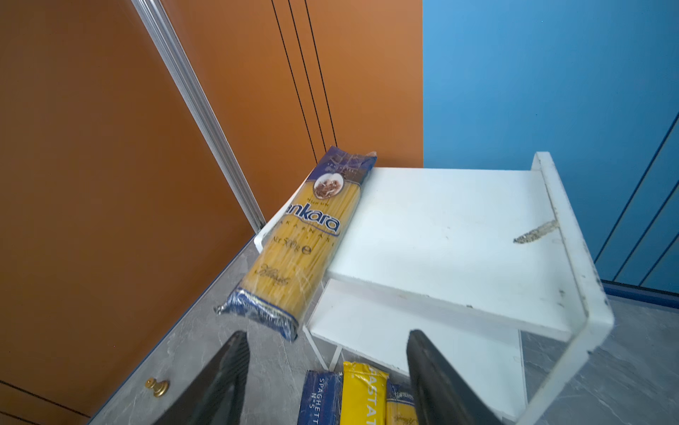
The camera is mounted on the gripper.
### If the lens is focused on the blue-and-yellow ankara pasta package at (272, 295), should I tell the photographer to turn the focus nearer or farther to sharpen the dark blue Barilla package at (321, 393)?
farther

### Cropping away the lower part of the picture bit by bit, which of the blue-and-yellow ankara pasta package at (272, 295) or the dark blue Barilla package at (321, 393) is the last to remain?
the blue-and-yellow ankara pasta package

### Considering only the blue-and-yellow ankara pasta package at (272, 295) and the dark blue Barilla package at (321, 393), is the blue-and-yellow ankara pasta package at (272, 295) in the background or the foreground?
the foreground

